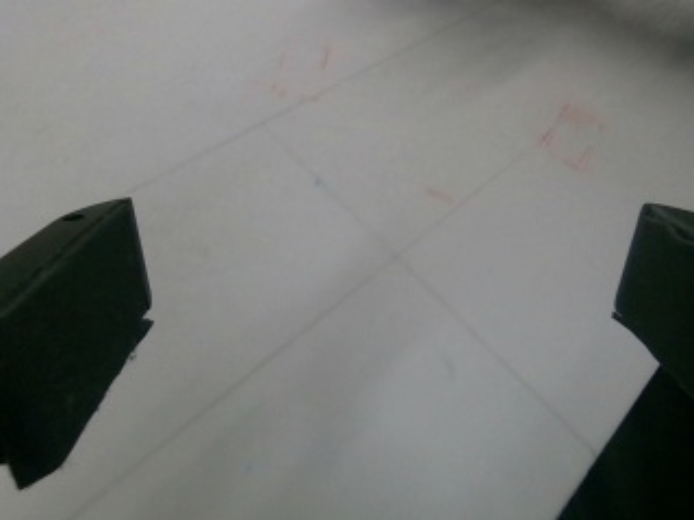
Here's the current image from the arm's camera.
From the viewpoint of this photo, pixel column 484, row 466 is 166 mm away.
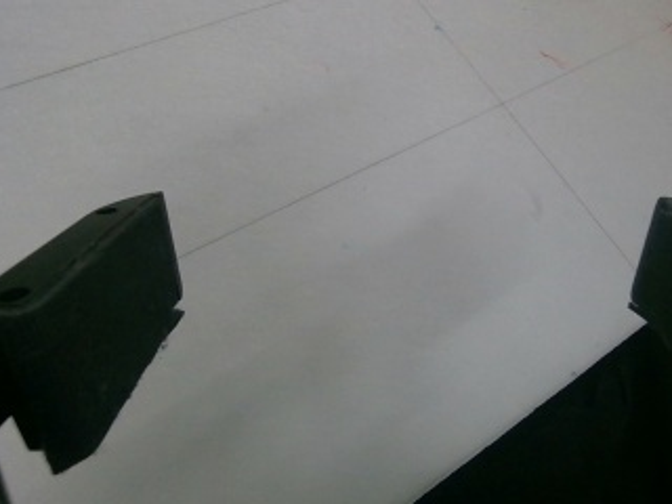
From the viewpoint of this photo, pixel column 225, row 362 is 150 mm away.
